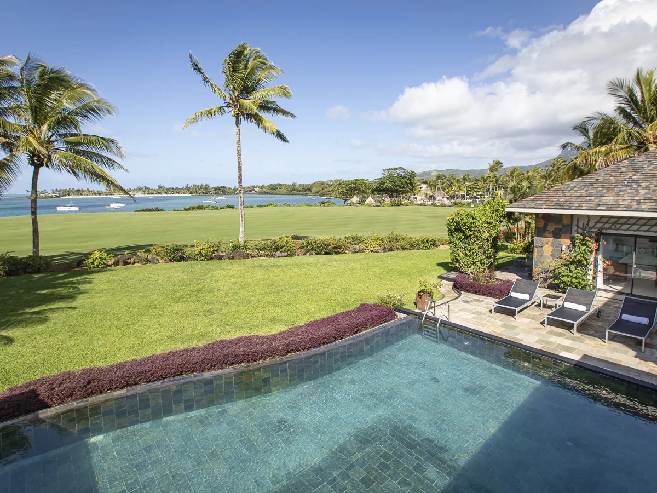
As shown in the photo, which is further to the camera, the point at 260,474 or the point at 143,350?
the point at 143,350

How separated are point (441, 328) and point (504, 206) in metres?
6.49

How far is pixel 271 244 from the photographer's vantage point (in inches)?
783

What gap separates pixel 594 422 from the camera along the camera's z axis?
19.1 feet

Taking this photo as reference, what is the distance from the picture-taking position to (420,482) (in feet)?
15.2

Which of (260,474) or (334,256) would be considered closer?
(260,474)

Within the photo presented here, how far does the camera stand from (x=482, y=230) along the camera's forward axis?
13.3 m

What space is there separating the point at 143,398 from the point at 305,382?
10.0ft

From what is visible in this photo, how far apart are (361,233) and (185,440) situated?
26.1 m

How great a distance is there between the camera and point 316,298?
12.2 m

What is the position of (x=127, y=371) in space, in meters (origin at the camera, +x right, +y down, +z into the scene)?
(-3.87, 2.40, 6.51)

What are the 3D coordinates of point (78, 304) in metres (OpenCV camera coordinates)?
(-8.26, 1.93, 11.11)

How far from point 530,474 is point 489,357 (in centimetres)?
331

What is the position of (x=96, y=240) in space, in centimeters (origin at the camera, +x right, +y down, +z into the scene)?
(-1783, -43, 2594)

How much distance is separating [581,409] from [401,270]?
10718 millimetres

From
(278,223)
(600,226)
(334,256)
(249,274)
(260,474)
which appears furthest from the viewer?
(278,223)

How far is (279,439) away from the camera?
5.47 m

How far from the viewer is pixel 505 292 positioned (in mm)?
11972

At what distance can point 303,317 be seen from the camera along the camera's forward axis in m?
10.4

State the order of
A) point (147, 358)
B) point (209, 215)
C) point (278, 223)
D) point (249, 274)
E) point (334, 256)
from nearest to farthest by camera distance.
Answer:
point (147, 358)
point (249, 274)
point (334, 256)
point (278, 223)
point (209, 215)

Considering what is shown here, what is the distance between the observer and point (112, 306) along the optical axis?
11.0 m

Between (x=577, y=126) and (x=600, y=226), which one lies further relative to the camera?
(x=577, y=126)

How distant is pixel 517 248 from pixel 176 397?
21.9 m
